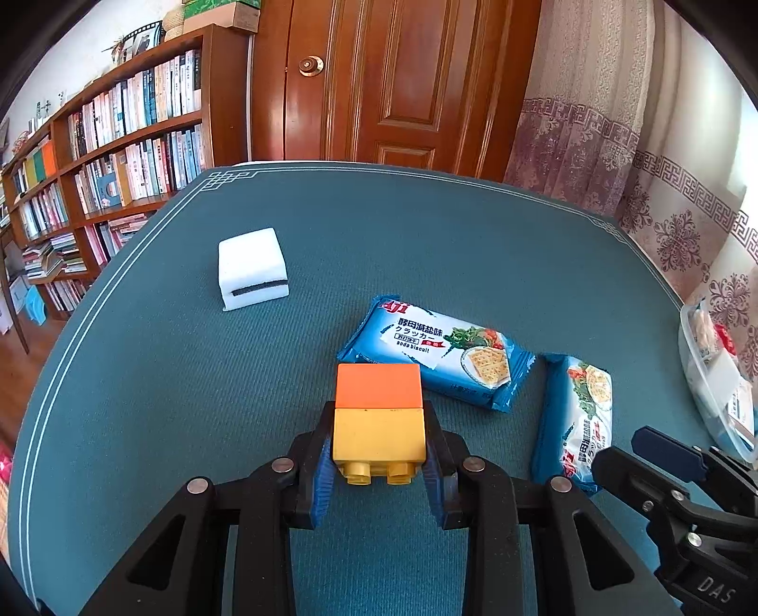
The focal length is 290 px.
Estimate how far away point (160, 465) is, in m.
0.106
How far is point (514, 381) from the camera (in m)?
0.148
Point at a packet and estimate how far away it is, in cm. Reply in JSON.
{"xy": [576, 417], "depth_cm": 12.4}
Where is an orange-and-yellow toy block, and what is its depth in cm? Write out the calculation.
Location: (379, 386)
Endpoints: (334, 424), (423, 424)
Size in pixels = 423 - 334 = 89 px
True size: about 3.1 cm
Depth = focal length * true size / size in pixels = 290 * 3.1 / 89 = 10.1 cm
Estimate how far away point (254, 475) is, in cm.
7.3
